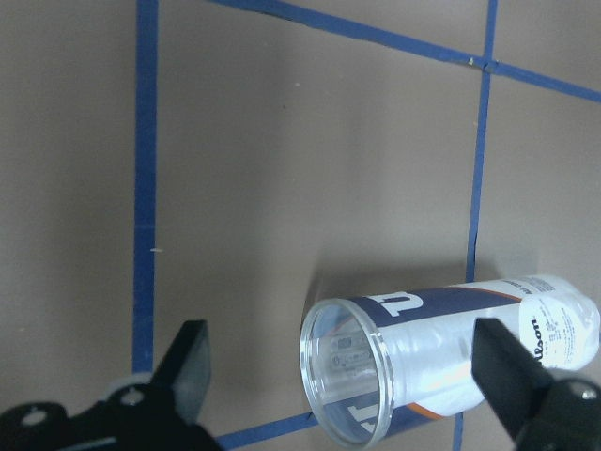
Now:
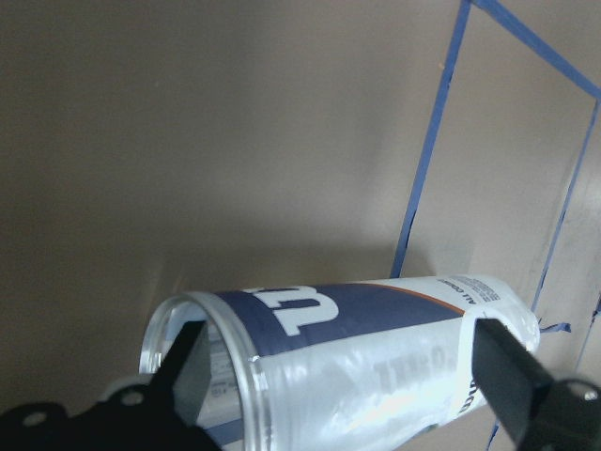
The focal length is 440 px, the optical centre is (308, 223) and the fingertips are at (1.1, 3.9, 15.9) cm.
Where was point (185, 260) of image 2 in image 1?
[321, 280]
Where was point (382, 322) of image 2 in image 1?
[455, 308]
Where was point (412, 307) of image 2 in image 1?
[478, 298]
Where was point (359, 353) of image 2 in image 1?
[440, 326]
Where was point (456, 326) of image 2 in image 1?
[515, 308]
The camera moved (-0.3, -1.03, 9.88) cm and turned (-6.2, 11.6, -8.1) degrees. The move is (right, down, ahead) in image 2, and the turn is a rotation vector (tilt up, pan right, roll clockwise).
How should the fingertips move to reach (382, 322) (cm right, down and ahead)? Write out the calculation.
Match in image 1: (455, 308)
Lens distortion: small
With the camera's turn undone = (455, 308) rotated by (6.2, -11.6, 8.1) degrees = (350, 269)
Shift in y = 269 - 322 = -53 px
Pixels from centre = 269 - 223 = 46 px
Depth = (focal length × move down - pixels from centre × move ahead) / shift = (440 × (-1.03) - 46 × 9.88) / (-53) = (-453.2 - 454.48) / (-53) = -907.68 / (-53) = 17.1 cm
Right of the camera = (x - centre x) × depth / focal length = (382 - 308) × 17.1 / 440 = 2.9 cm
Down from the camera = (y - centre y) × depth / focal length = (322 - 223) × 17.1 / 440 = 3.8 cm
Offset = (right, down, depth) - fingertips = (2.9, 3.8, 17.1) - (1.1, 3.9, 15.9) = (1.8, -0.1, 1.2) cm
Between the fingers? maybe
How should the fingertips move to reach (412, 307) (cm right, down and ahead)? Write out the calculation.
Match in image 1: (478, 298)
Lens distortion: small
With the camera's turn undone = (478, 298) rotated by (6.2, -11.6, 8.1) degrees = (372, 263)
Shift in y = 263 - 307 = -44 px
Pixels from centre = 263 - 223 = 40 px
Depth = (focal length × move down - pixels from centre × move ahead) / shift = (440 × (-1.03) - 40 × 9.88) / (-44) = (-453.2 - 395.2) / (-44) = -848.4 / (-44) = 19.3 cm
Right of the camera = (x - centre x) × depth / focal length = (412 - 308) × 19.3 / 440 = 4.6 cm
Down from the camera = (y - centre y) × depth / focal length = (307 - 223) × 19.3 / 440 = 3.7 cm
Offset = (right, down, depth) - fingertips = (4.6, 3.7, 19.3) - (1.1, 3.9, 15.9) = (3.5, -0.2, 3.4) cm
Between the fingers? no
